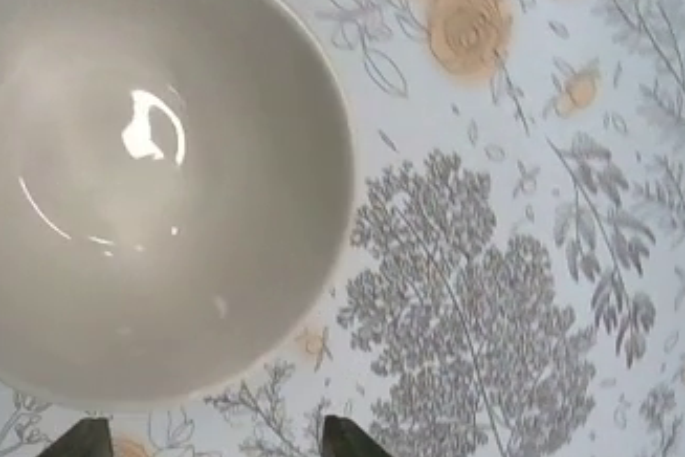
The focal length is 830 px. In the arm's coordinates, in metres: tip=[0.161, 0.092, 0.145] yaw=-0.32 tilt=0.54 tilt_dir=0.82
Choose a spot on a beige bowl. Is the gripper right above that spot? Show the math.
Beige bowl: at (122, 177)
Going straight down, the gripper lands at: (121, 235)
Gap right in the picture: about 0.001 m
Gap up in the picture: about 0.019 m
Picture right, in the arm's axes = (cos(yaw), sin(yaw)) = (cos(-0.32), sin(-0.32)) = (0.949, -0.315)
Picture up, in the arm's axes = (-sin(yaw), cos(yaw)) = (0.315, 0.949)
Move = gap right * picture right + gap up * picture up = 0.001 * (0.949, -0.315) + 0.019 * (0.315, 0.949) = (0.007, 0.018) m
Goal = tip + move = (0.161, 0.092) + (0.007, 0.018) = (0.168, 0.110) m
Distance to move = sqrt(0.007^2 + 0.018^2) = 0.019 m
Lined up (within 0.02 m)? 0.019 < 0.02, so yes
